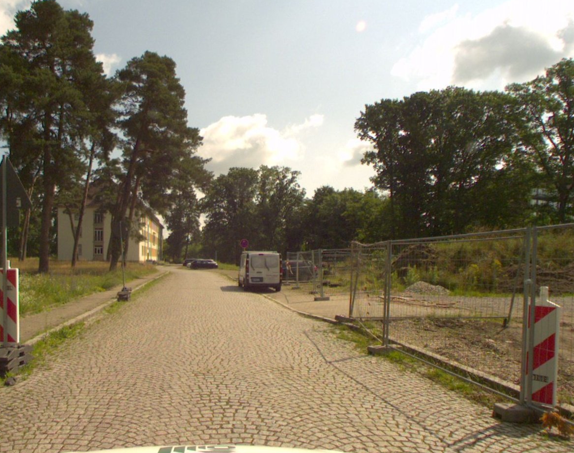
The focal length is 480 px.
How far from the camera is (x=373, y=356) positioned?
8.15m

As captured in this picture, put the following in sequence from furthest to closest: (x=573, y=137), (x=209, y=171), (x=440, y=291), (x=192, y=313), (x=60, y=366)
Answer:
(x=573, y=137)
(x=209, y=171)
(x=440, y=291)
(x=192, y=313)
(x=60, y=366)

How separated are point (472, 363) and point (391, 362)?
110cm

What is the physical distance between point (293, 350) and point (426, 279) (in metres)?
18.6

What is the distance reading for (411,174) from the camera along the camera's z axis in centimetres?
7809

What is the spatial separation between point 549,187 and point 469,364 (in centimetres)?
7571

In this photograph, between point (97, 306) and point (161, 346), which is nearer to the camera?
point (161, 346)

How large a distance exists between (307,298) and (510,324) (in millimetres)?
8361

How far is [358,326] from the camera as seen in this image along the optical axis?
36.6ft

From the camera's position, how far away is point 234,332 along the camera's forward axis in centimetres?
982

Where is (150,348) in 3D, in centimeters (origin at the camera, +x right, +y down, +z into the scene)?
(-235, 205, 766)

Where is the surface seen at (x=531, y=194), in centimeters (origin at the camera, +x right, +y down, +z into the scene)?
(3369, -411, 7798)

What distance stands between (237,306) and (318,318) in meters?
2.99

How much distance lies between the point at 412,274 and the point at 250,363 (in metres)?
18.9

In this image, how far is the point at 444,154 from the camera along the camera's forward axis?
75.4m

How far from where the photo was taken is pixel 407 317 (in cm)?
1271

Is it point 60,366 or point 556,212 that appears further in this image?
point 556,212

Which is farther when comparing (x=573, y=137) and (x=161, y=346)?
(x=573, y=137)

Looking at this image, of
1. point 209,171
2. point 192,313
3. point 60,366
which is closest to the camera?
point 60,366

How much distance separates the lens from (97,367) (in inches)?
245

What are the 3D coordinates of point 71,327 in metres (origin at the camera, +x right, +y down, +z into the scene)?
(-4.81, 2.21, 9.68)

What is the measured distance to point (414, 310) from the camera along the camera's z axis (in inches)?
582

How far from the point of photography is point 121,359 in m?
6.84
